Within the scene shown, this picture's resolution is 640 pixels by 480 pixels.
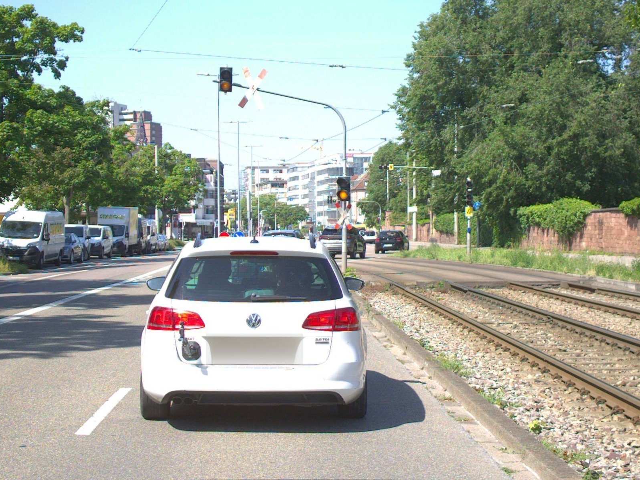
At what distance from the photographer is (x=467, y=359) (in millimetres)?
15964

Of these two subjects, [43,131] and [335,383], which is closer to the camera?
[335,383]

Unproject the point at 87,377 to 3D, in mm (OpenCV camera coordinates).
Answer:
(-2378, 1398, 13967)

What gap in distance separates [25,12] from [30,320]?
42.5 m

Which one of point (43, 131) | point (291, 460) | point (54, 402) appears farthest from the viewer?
point (43, 131)

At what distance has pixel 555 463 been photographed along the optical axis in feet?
28.4

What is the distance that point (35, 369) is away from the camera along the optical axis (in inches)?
577

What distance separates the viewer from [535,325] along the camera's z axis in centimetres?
2207

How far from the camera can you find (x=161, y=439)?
32.7ft

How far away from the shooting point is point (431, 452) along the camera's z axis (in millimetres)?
9295

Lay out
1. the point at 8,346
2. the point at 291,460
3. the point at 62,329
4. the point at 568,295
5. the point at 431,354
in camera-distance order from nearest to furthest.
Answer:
the point at 291,460 → the point at 431,354 → the point at 8,346 → the point at 62,329 → the point at 568,295

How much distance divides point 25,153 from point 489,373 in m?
52.3

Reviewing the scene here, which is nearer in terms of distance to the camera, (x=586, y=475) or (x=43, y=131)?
(x=586, y=475)

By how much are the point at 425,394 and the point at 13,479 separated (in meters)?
5.22

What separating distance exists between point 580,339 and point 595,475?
37.7 ft

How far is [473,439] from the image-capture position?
10023 millimetres

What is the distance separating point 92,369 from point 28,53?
4985 cm

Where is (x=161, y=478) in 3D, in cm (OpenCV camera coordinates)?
(-98, 147, 848)

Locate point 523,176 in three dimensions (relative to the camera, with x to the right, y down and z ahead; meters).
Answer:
(11.74, -3.65, 79.32)

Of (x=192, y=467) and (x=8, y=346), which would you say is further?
(x=8, y=346)

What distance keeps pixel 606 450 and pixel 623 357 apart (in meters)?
7.54

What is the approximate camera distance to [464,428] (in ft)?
34.4

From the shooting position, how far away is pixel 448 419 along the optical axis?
11.2m
